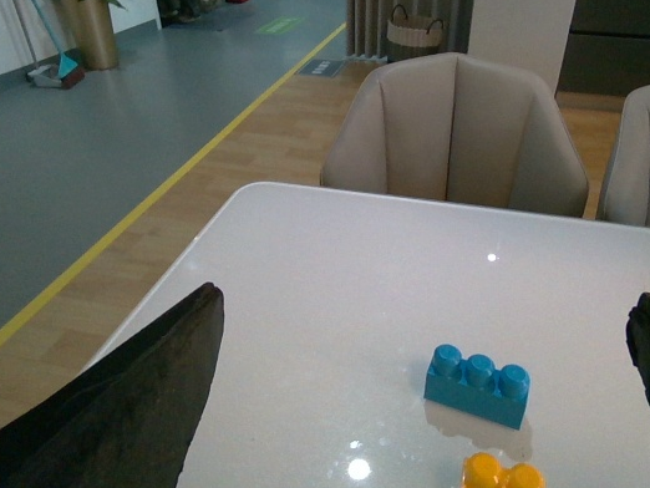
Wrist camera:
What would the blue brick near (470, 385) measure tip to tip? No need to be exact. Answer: 9 cm
